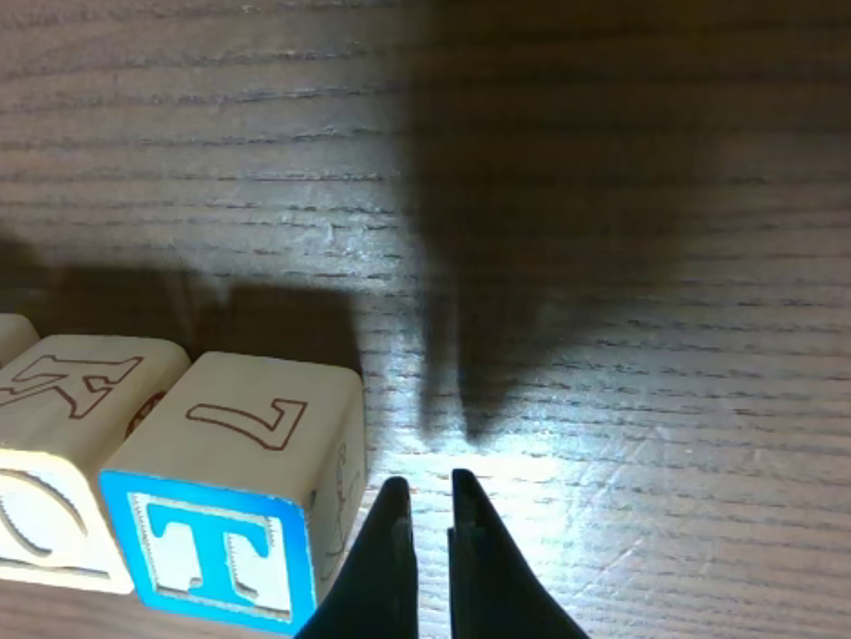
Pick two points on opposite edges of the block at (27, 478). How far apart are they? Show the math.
True span ≈ 4.1 cm
Endpoints: (2, 578), (64, 334)
Apparent span = sqrt((64 - 2)^2 + (578 - 334)^2) = 252 px
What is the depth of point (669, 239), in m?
0.081
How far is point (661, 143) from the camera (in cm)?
7.5
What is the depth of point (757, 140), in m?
0.073
